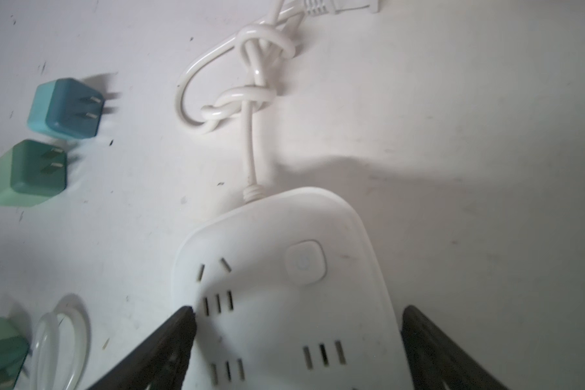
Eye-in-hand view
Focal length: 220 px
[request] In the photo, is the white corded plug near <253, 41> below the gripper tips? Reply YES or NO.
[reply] NO.
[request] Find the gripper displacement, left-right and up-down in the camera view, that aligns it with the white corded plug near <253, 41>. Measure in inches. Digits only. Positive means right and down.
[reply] -1.0, -4.0
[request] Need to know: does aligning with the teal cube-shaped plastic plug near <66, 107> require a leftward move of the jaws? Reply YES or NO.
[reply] YES.
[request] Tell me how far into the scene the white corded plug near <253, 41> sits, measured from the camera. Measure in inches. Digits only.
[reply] 4.9
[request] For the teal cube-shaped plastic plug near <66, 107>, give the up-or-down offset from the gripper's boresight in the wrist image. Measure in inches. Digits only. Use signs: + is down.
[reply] -2.6
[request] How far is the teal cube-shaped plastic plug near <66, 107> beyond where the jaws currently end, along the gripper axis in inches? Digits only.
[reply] 4.8
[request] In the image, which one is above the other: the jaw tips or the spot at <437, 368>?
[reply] The jaw tips.
